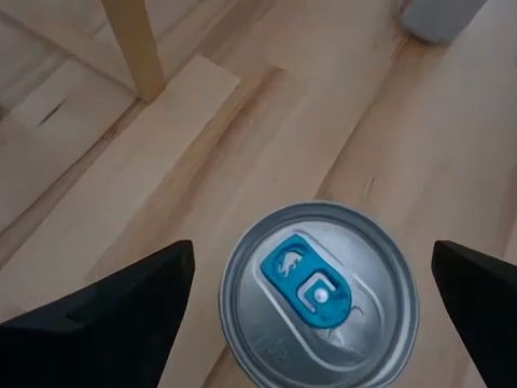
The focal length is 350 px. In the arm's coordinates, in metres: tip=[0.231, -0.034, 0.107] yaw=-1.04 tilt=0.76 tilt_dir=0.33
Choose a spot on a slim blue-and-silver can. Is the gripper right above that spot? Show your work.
Slim blue-and-silver can: at (318, 293)
Spot straight below the gripper: (320, 258)
Gap right in the picture ~ -0.005 m
Gap up in the picture ~ -0.012 m
Picture right, in the arm's axes = (cos(yaw), sin(yaw)) = (cos(-1.04), sin(-1.04)) = (0.506, -0.862)
Picture up, in the arm's axes = (-sin(yaw), cos(yaw)) = (0.862, 0.506)
Move = gap right * picture right + gap up * picture up = -0.005 * (0.506, -0.862) + (-0.012) * (0.862, 0.506) = (-0.013, -0.002) m
Target = tip + move = (0.231, -0.034) + (-0.013, -0.002) = (0.218, -0.036) m
Distance to move = sqrt((-0.013)**2 + (-0.002)**2) = 0.013 m
Lined up (within 0.02 m)? 0.013 < 0.02, so yes
